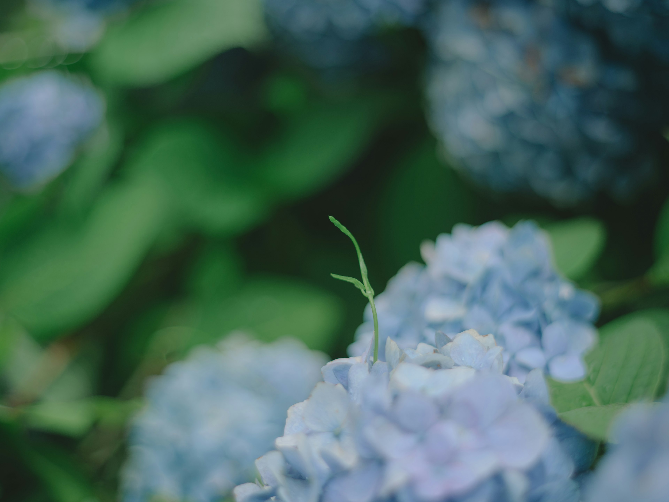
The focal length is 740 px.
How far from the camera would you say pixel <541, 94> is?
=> 621 millimetres
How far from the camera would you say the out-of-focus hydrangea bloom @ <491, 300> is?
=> 443 millimetres
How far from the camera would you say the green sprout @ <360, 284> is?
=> 385 millimetres
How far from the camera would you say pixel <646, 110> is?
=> 600 millimetres
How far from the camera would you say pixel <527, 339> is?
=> 423 millimetres
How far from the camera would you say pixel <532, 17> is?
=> 608 millimetres
